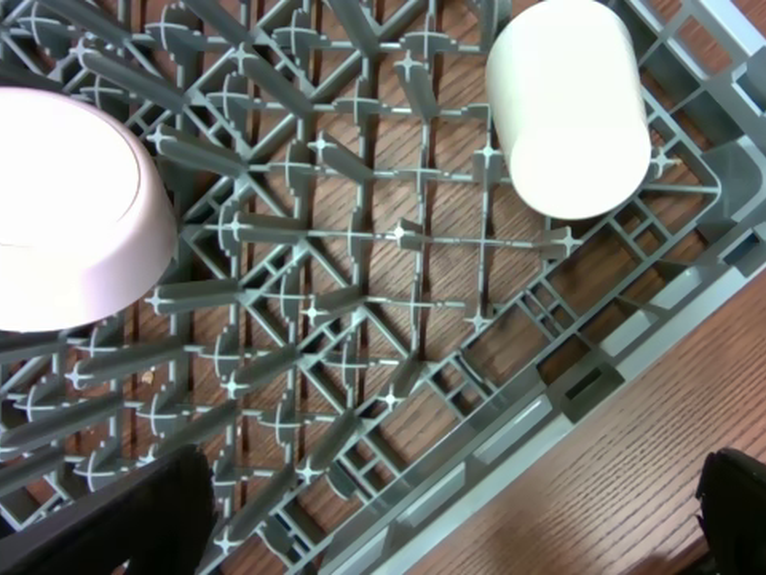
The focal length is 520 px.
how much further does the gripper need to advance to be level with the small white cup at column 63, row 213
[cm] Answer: 14.9 cm
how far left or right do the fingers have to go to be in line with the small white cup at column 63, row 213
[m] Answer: left by 0.177 m
